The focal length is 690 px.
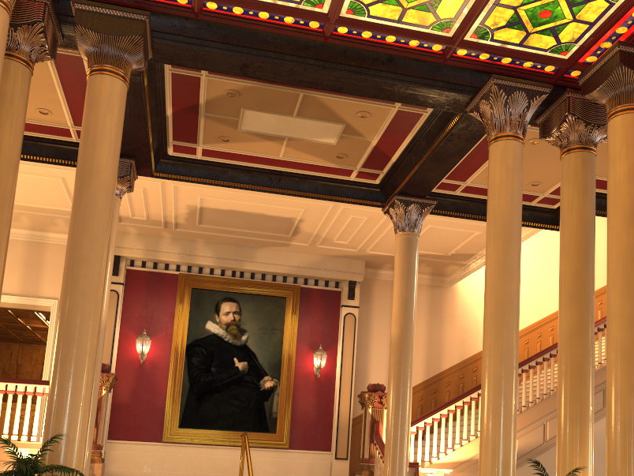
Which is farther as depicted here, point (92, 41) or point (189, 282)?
point (189, 282)

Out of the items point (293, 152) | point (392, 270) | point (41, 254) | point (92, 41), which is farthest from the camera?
point (392, 270)

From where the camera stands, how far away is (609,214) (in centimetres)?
639

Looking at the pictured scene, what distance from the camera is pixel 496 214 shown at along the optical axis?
274 inches

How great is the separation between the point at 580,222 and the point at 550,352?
5.07 meters

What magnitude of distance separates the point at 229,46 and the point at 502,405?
14.4 feet

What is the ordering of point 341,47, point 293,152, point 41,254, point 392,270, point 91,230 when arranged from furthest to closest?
1. point 392,270
2. point 41,254
3. point 293,152
4. point 341,47
5. point 91,230

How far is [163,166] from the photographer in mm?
10174

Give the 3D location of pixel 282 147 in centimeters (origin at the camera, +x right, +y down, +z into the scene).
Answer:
(-47, -120, 966)

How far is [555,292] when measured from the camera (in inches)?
635

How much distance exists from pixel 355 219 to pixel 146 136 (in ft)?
15.0

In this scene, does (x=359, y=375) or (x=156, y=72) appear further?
(x=359, y=375)

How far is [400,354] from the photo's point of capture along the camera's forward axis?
9583 mm

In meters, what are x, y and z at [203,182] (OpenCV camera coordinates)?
(-1.65, -0.77, 10.26)

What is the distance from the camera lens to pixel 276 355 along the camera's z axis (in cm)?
1415

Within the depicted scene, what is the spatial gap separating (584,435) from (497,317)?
1.44m

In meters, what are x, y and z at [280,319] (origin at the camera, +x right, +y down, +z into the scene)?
(-0.75, 1.70, 14.40)

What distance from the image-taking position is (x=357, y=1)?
265 inches

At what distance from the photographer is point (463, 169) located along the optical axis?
32.7 ft

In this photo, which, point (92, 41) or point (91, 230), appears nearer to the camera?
point (91, 230)

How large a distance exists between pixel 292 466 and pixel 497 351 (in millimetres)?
8178

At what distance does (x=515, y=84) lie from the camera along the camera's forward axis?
7179 mm

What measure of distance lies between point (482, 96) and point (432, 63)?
2.05 feet
